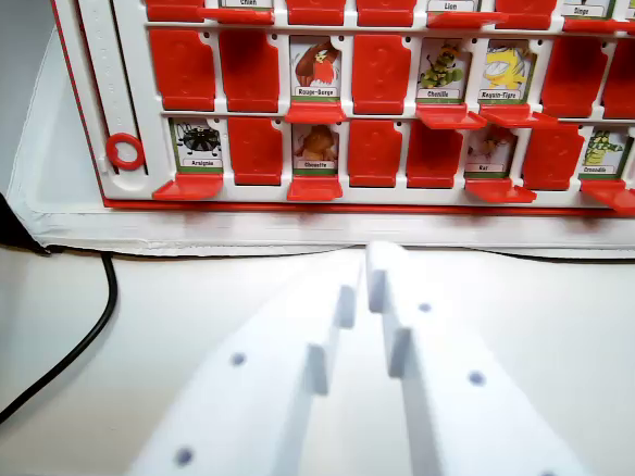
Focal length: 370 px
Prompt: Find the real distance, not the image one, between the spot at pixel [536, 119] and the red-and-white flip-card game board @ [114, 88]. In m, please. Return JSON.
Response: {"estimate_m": 0.207}

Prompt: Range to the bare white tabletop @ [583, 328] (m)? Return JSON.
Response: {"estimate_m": 0.214}

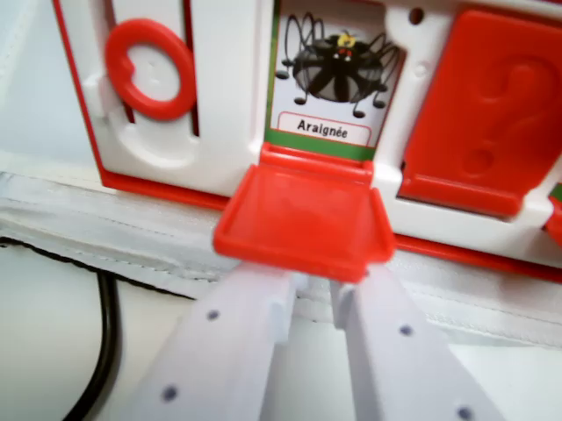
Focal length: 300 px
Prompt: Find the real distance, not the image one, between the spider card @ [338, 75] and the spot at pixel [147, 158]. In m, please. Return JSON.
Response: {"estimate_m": 0.050}

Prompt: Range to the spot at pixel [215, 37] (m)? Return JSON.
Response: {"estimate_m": 0.058}

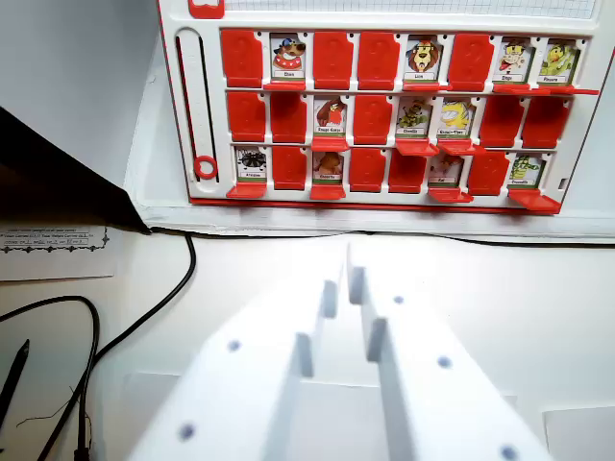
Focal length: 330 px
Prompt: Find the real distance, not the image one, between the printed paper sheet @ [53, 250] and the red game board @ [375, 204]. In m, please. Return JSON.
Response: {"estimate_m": 0.286}

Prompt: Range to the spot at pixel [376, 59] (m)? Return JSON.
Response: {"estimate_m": 0.235}

